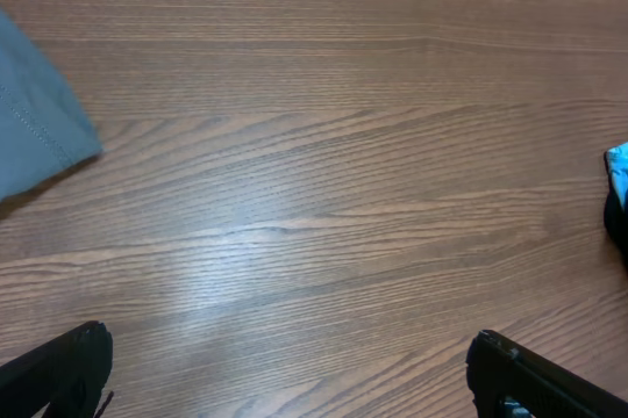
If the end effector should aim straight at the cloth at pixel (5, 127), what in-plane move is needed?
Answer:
left by 8.6 in, up by 0.1 in
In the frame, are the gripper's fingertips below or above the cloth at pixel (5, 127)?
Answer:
below
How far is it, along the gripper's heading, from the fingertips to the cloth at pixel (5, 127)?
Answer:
roughly 8.4 in
